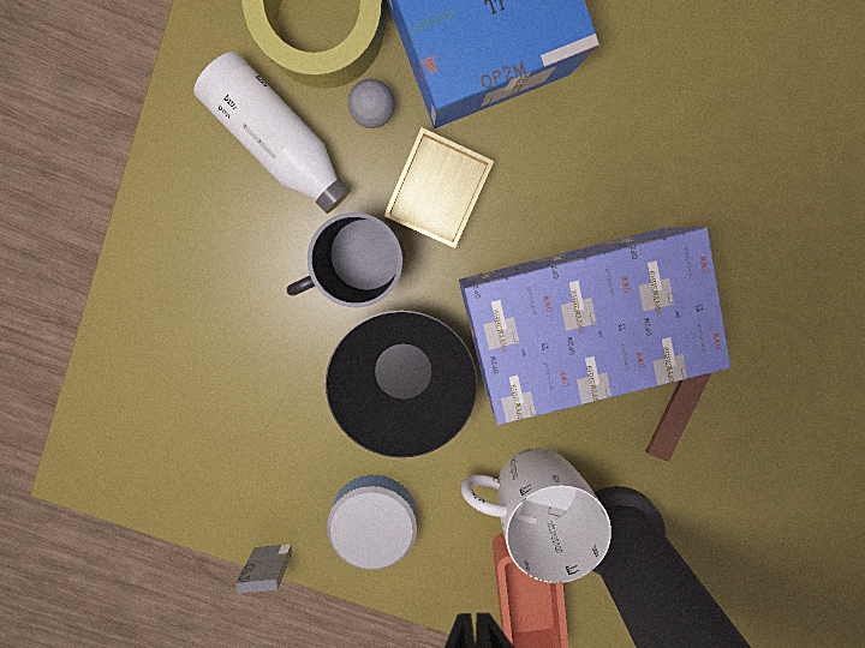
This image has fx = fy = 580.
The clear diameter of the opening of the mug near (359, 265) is 66 mm.
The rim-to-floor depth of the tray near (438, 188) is 17 mm.
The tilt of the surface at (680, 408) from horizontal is 0°.
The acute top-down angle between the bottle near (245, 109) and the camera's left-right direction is 46°.
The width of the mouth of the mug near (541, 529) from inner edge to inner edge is 85 mm.
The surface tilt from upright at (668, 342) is 90°.
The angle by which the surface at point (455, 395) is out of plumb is 38°.
